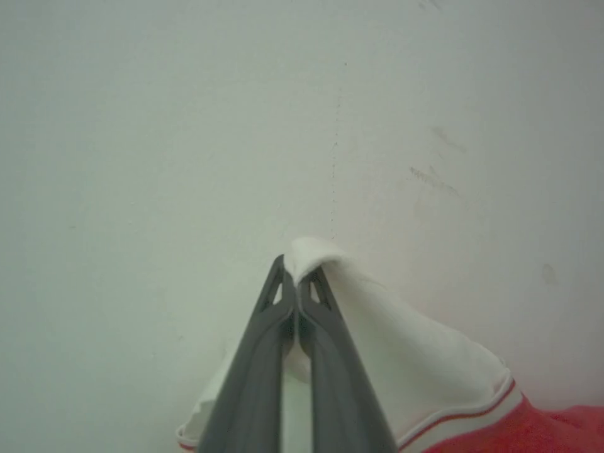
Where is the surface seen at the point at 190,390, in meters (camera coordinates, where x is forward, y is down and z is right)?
(0.166, 0.087, -0.059)

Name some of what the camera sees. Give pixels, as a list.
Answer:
- white sleeve (408,352)

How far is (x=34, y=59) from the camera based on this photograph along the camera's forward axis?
14.8 cm

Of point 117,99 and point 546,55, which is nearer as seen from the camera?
point 117,99

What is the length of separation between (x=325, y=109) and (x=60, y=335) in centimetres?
17.7

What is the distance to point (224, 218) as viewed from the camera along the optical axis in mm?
160

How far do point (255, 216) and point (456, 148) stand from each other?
0.122 meters

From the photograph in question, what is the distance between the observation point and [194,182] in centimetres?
15.8

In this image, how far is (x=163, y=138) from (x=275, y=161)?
5.7 centimetres

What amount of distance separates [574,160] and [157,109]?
0.245 metres

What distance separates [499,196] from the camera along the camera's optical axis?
181mm

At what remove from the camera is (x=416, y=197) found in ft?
0.568

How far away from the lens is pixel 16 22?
0.483ft

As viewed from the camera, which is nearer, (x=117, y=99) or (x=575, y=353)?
(x=117, y=99)

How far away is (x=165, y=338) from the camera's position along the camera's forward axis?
0.526 ft

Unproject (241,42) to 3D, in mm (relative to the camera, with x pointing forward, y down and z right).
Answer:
(163, -99, -32)

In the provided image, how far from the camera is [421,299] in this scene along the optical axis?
0.176m
